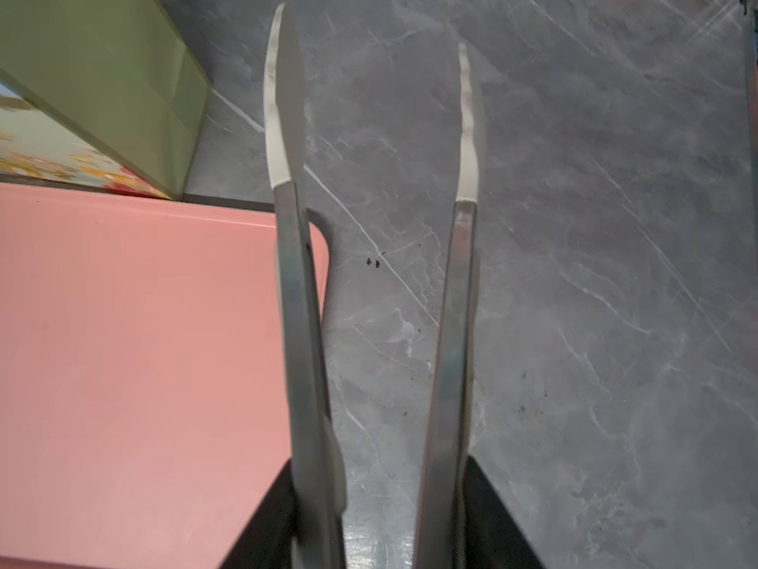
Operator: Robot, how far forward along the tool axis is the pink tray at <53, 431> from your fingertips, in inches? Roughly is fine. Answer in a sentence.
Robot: Ignoring sideways offset, the pink tray at <53, 431> is ahead of the fingertips along the gripper's pointing direction by 6 in.
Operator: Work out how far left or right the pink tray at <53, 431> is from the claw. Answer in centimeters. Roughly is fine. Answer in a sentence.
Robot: With respect to the gripper tips, the lateral displacement of the pink tray at <53, 431> is 25 cm to the left.
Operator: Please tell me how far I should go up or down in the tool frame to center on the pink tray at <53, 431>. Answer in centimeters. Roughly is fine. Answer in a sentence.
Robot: In the gripper's own frame, the vertical correction needed to align with the pink tray at <53, 431> is 15 cm down.
